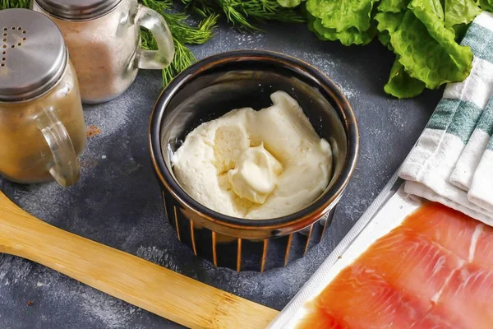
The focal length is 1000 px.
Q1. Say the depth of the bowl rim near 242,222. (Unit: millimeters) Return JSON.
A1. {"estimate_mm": 428}

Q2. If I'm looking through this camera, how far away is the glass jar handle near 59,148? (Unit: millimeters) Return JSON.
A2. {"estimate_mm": 451}

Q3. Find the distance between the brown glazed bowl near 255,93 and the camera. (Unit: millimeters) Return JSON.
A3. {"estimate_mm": 491}

